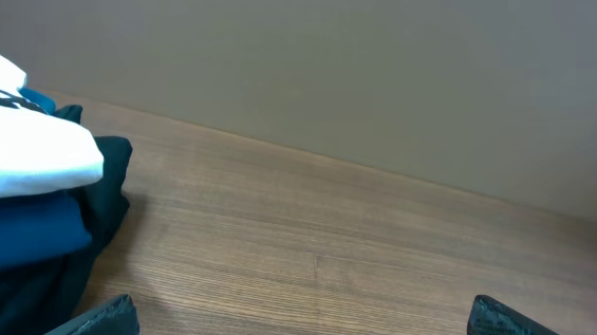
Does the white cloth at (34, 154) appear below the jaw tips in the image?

no

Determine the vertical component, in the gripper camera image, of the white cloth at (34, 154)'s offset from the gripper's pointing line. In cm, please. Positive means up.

0.7

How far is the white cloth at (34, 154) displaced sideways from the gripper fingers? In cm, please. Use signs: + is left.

15.1

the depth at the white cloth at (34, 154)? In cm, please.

18.9

